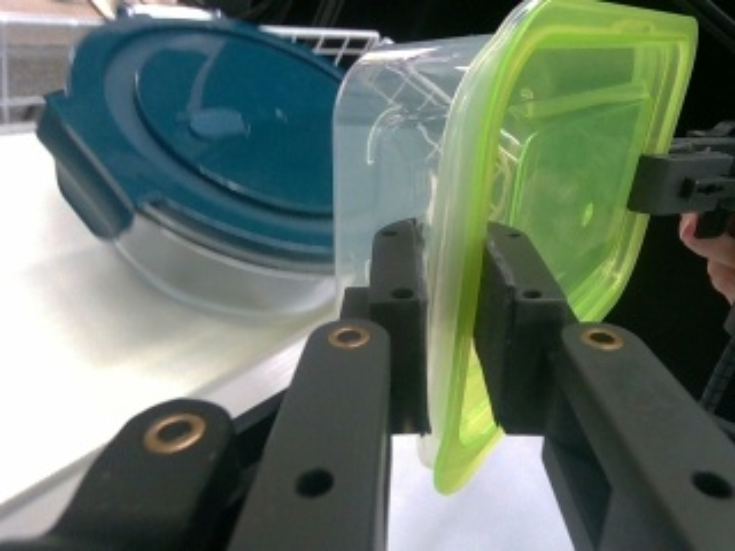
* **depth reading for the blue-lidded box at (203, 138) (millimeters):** 196
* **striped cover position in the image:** Not in this picture.
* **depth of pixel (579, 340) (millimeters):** 74
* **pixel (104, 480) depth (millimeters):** 55
